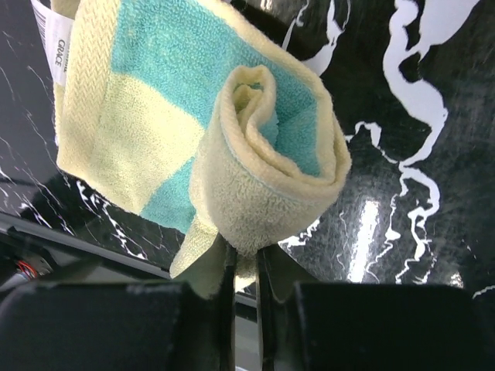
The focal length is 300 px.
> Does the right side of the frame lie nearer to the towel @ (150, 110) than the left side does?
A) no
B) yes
A
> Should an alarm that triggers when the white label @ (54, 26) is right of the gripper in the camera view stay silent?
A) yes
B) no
A
